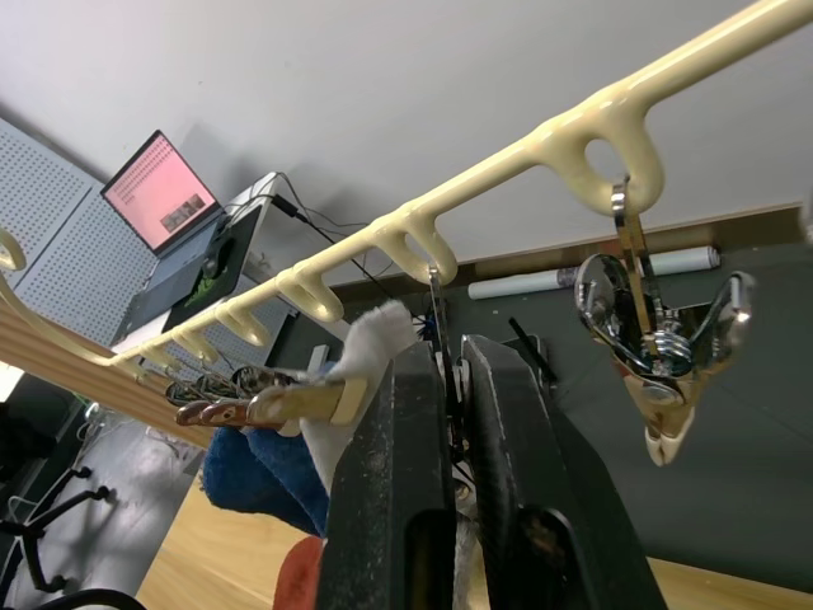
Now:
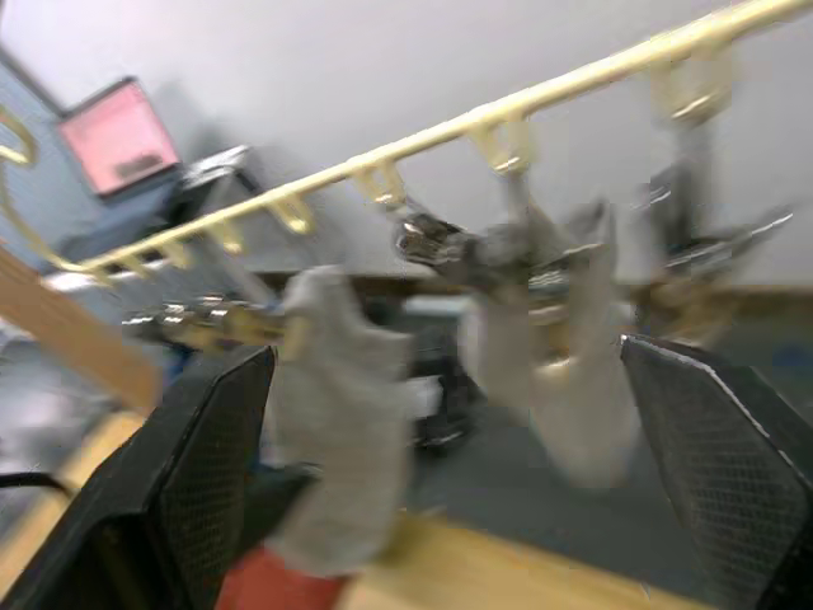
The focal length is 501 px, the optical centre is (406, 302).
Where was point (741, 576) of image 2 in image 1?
on the gripper
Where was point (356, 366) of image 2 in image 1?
hidden
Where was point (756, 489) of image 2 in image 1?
on the gripper
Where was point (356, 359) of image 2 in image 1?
hidden
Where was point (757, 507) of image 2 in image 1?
on the gripper
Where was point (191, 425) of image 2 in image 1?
on the gripper
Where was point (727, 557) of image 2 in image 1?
on the gripper
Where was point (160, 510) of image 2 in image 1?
on the gripper
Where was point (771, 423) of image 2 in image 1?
on the gripper
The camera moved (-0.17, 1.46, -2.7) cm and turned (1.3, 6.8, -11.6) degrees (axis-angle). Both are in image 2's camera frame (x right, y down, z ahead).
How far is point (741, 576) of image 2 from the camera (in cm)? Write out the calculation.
Match in image 1: it moves with the camera, so can't triangulate
Depth: about 6.8 cm
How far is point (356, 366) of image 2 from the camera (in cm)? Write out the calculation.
Match in image 1: hidden, so can't triangulate
Depth: about 25.8 cm
